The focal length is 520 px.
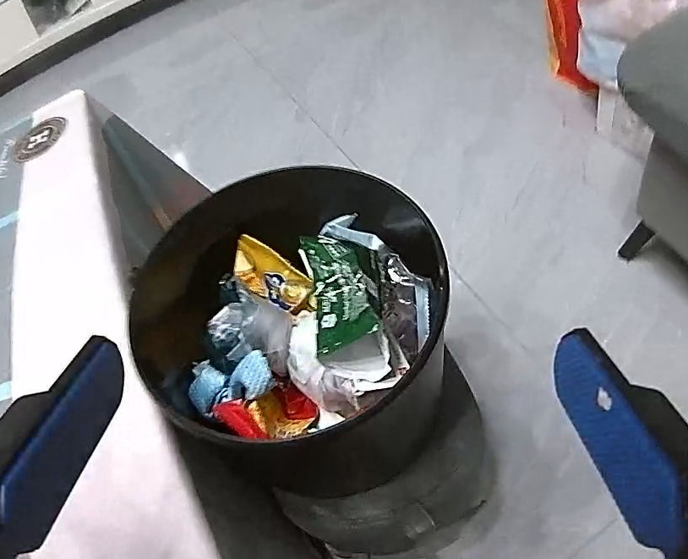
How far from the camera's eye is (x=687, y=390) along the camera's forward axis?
626mm

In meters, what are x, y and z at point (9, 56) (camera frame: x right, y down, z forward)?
(-1.269, -0.777, 1.521)

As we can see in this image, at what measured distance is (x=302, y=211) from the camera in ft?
1.404

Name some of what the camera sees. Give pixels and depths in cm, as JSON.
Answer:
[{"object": "black bin", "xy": [290, 317], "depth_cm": 38.6}, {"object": "green packet", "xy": [343, 296], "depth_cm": 33.3}, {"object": "red bag", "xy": [559, 4], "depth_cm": 91.2}]

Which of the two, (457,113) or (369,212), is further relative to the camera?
(457,113)

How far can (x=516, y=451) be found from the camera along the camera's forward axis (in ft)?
2.141

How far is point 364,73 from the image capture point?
122.8cm

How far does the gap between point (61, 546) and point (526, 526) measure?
0.541m

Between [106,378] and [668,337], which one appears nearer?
[106,378]

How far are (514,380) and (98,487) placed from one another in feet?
1.904

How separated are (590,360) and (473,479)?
1.213 ft

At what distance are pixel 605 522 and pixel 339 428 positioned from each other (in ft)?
1.669

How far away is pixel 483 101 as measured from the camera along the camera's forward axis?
1079 mm

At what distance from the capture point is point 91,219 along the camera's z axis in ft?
1.408

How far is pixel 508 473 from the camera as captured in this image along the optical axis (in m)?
0.637

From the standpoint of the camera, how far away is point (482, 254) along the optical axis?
85.0 cm

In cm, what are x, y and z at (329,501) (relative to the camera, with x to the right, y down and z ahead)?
(-1.2, 19.0, 41.5)

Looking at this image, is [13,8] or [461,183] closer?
[461,183]
